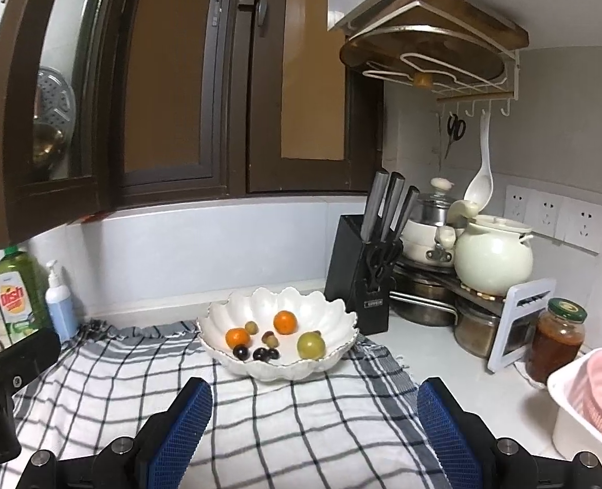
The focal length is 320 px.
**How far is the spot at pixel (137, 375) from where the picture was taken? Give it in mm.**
About 465 mm from the camera.

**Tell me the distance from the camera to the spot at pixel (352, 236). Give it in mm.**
It's about 584 mm away.

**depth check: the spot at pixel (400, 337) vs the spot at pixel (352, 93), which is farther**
The spot at pixel (352, 93) is farther.

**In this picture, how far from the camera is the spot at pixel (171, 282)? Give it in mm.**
Maybe 654 mm.

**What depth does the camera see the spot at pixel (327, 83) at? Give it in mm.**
Approximately 754 mm.

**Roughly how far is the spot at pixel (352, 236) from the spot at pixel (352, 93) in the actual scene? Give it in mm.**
I'd say 424 mm.

